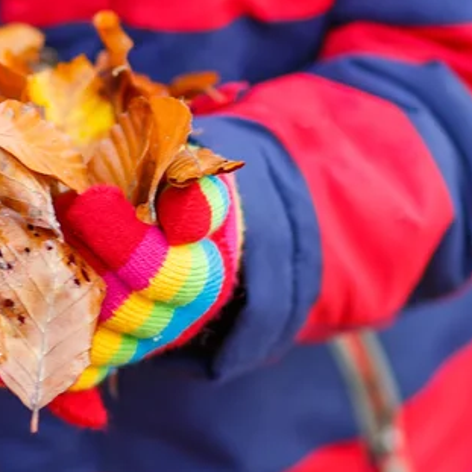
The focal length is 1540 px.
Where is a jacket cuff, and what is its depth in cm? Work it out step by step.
Position in the image: (264, 249)
Edge pixels: (258, 125), (267, 361)
Size in pixels = sqrt((267 - 258)**2 + (361 - 125)**2) = 236 px
Actual size ~ 9.4 cm
Depth = focal length * actual size / size in pixels = 1540 * 9.4 / 236 = 61.3 cm
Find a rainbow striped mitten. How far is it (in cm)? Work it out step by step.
Position in the image: (155, 266)
Edge pixels: (75, 390), (211, 178)
Size in pixels = sqrt((211 - 75)**2 + (390 - 178)**2) = 252 px
Actual size ~ 9.1 cm
Depth = focal length * actual size / size in pixels = 1540 * 9.1 / 252 = 55.6 cm
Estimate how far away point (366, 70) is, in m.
0.657
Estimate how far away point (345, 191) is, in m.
0.622
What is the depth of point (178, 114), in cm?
55.4
